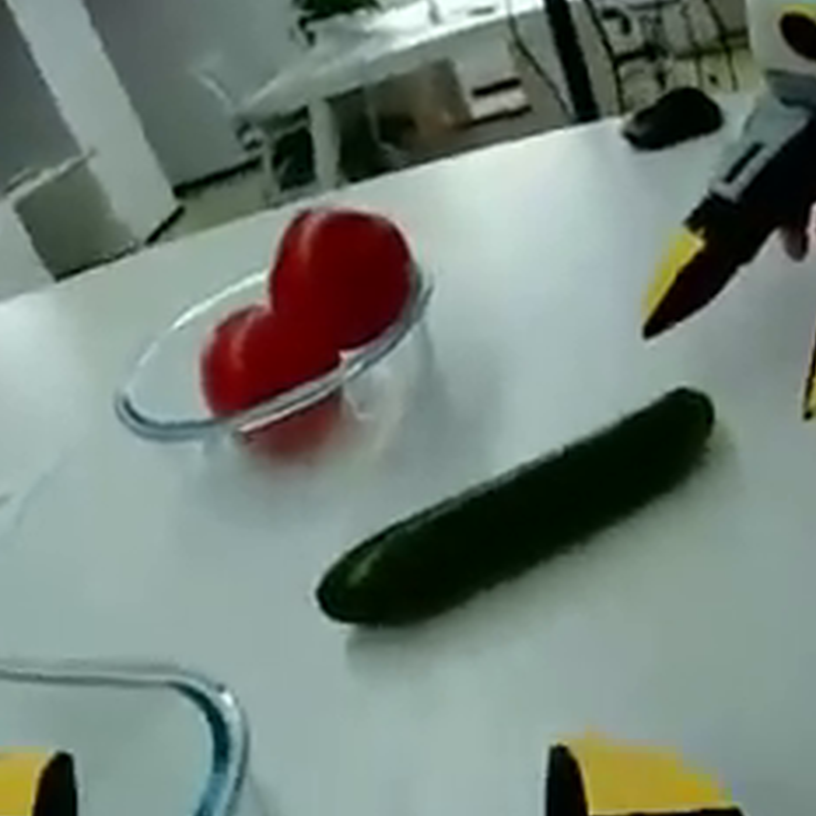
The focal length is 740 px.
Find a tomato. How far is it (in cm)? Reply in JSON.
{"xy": [341, 274], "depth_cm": 32.1}
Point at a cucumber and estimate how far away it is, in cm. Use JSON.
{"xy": [499, 530], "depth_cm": 24.5}
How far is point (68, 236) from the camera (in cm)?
385.0
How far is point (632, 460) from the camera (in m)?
0.24
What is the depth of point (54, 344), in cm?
72.4
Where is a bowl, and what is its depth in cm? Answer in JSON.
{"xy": [162, 390], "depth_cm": 38.3}
